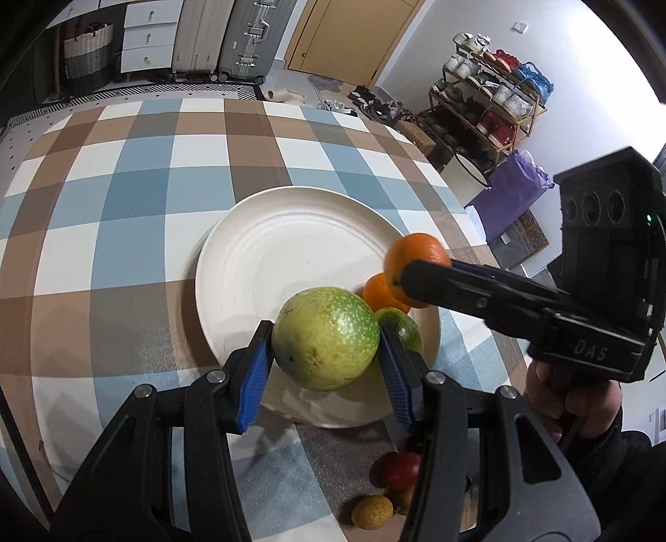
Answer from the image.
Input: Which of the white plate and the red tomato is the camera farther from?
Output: the white plate
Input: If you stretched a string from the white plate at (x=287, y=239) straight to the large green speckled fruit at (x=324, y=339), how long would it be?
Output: 13.4 cm
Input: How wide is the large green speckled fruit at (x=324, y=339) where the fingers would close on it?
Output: 4.5 cm
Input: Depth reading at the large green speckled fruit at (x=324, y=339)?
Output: 9.2 cm
